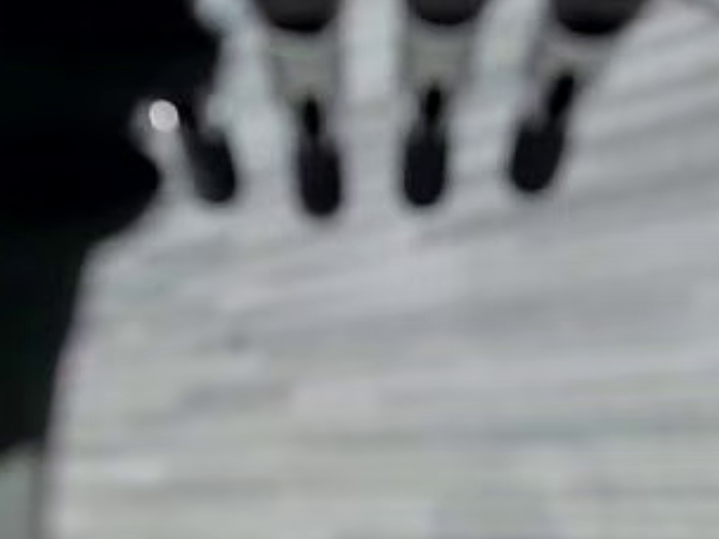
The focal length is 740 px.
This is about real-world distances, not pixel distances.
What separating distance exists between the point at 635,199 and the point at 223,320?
0.558 metres

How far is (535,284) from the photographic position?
30.06 inches

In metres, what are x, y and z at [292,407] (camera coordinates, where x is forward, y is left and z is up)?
(0.900, 0.082, -0.169)

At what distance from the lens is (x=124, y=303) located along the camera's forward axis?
1.168 m

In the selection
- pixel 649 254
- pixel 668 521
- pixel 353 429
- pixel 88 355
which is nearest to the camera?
pixel 668 521

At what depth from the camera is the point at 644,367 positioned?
0.670 meters

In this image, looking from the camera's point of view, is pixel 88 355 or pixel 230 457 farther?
pixel 88 355

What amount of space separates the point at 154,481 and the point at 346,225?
429mm

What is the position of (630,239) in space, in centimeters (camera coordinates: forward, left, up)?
(71.9, -26.3, 2.8)

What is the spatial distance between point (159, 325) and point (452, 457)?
531 millimetres

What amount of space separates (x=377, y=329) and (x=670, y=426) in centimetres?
34.3

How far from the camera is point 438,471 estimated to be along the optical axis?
75.8 cm

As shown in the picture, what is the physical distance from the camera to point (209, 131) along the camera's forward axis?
156 millimetres

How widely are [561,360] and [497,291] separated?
106mm

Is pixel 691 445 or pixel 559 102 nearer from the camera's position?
pixel 559 102

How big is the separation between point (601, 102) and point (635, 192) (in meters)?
0.114

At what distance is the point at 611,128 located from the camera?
772 mm

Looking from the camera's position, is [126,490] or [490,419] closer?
[490,419]

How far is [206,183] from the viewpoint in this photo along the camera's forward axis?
16.5 cm

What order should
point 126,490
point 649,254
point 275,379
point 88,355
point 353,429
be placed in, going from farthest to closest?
point 88,355, point 126,490, point 275,379, point 353,429, point 649,254

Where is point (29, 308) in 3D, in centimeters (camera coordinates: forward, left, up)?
(8.9, 3.8, -0.5)

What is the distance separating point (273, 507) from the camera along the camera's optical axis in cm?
86.7

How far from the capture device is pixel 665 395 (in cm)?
65.2
